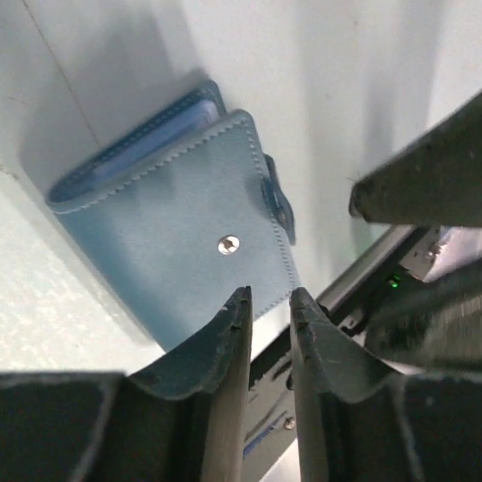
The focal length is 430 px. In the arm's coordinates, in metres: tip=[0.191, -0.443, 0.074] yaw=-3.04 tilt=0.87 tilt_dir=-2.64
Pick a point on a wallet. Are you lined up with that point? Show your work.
Wallet: at (172, 208)
Where the gripper would land if it went straight down: (193, 251)
Error right in the image ≈ -0.005 m
Error up in the image ≈ 0.021 m
Image right, in the arm's axes = (cos(yaw), sin(yaw)) = (cos(-3.04), sin(-3.04)) = (-0.995, -0.101)
Image up, in the arm's axes = (-sin(yaw), cos(yaw)) = (0.101, -0.995)
Move = error right × image right + error up × image up = -0.005 × (-0.995, -0.101) + 0.021 × (0.101, -0.995) = (0.007, -0.020) m
New position = tip + move = (0.191, -0.443) + (0.007, -0.020) = (0.198, -0.463) m
Length of the move = √(0.007² + (-0.020)²) = 0.021 m
Lined up (within 0.02 m)? 0.021 ≥ 0.02, so no
